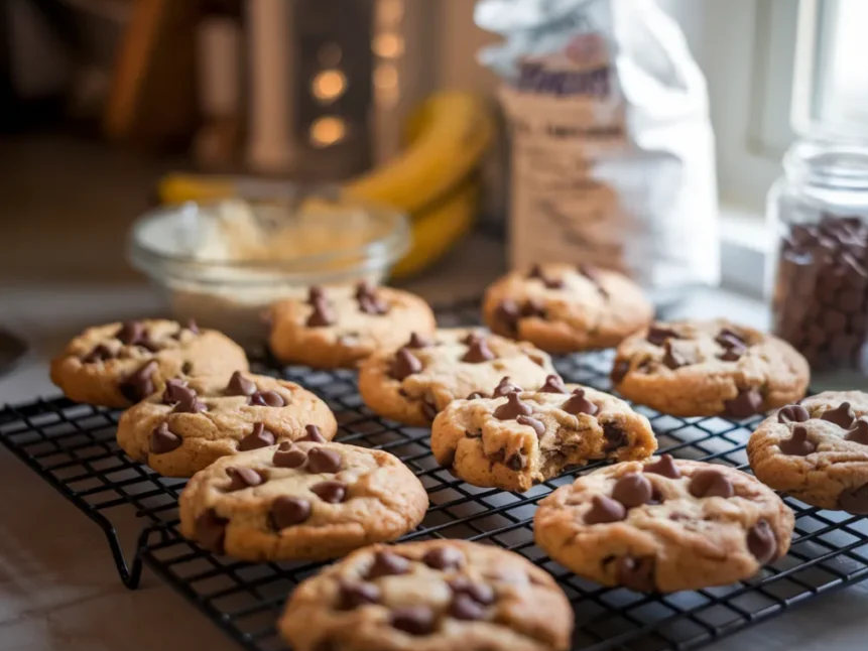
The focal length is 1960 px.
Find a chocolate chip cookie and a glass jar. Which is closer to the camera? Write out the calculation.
Chocolate chip cookie: at (663, 526), depth ≈ 72.1 cm
Glass jar: at (850, 253), depth ≈ 90.6 cm
Compare the depths: 72.1 < 90.6
Closer: chocolate chip cookie
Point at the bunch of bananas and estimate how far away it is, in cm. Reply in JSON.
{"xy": [402, 179], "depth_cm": 107.7}
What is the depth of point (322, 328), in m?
0.910
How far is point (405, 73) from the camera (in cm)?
119.4
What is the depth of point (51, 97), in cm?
147.1
